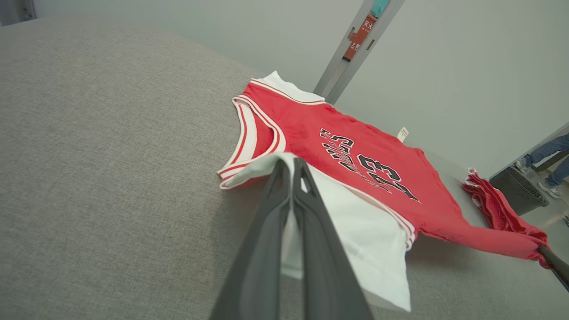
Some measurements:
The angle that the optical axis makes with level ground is 45°.
